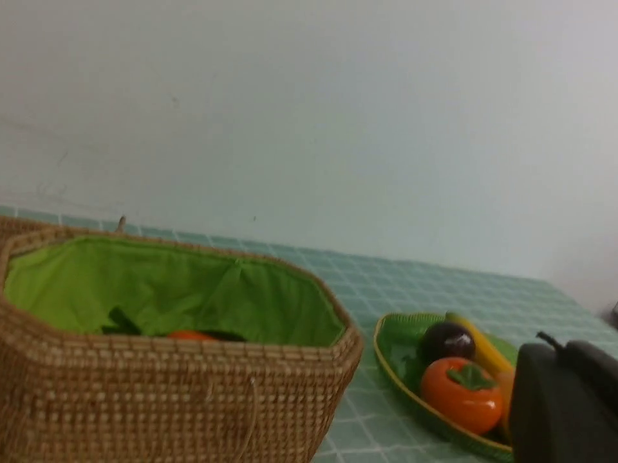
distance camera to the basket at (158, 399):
356 mm
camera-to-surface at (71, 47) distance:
656 mm
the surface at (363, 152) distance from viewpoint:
887 mm
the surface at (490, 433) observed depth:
573 mm
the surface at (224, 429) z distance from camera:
387 mm
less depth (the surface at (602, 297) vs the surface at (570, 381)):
the surface at (570, 381)
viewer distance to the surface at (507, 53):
896 mm
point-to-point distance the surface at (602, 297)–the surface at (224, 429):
1213 mm
